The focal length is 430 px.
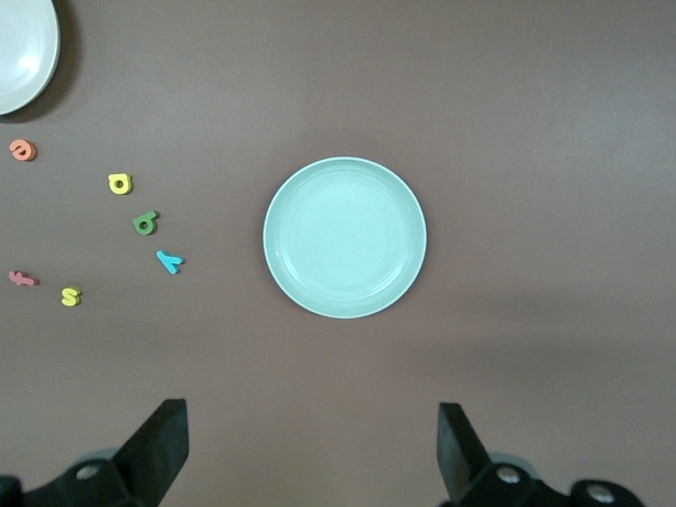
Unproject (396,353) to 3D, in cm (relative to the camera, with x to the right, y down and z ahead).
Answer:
(7.8, 13.2, 56.3)

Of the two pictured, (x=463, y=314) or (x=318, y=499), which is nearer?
(x=463, y=314)

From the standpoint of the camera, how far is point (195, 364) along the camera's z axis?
57.9 cm

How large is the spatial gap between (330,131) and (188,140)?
178 mm

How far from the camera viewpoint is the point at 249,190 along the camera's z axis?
54.0cm

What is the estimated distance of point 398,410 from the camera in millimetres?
576

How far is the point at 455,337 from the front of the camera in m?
0.556

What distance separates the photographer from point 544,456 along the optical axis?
576 mm

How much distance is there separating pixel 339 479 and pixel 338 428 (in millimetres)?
80

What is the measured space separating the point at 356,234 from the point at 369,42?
0.229 metres

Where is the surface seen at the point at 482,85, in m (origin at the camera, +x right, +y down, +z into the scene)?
(0.173, -0.201, 0.507)

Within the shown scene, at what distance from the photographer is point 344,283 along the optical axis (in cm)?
54.7

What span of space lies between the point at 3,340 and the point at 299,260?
0.425m

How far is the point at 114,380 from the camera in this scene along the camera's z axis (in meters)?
0.588

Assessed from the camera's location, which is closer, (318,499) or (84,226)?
(84,226)

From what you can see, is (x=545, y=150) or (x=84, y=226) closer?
(x=545, y=150)

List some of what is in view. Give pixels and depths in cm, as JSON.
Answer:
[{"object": "green plate", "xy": [344, 237], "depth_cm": 53.9}]

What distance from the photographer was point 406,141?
1.710ft
